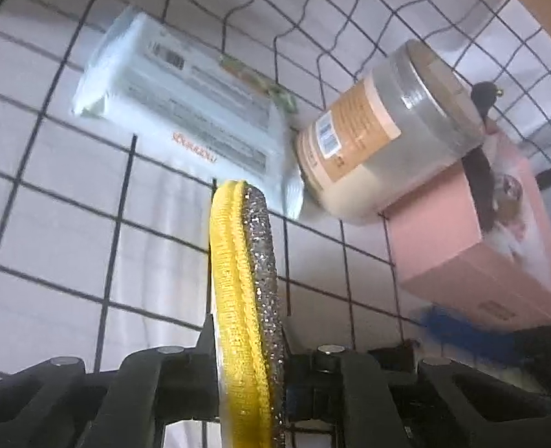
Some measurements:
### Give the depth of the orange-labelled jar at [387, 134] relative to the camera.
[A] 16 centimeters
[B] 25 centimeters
B

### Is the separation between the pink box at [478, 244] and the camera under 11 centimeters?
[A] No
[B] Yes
A

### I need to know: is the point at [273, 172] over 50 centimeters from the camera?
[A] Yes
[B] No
B

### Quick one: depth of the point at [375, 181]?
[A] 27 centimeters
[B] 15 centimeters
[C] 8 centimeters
A

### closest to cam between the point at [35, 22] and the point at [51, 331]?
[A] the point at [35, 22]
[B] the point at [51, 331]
B

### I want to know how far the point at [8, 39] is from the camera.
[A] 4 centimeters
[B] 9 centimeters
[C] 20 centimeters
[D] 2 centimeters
C

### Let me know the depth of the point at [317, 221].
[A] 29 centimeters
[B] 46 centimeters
A

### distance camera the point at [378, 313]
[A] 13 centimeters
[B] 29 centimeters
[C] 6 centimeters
B

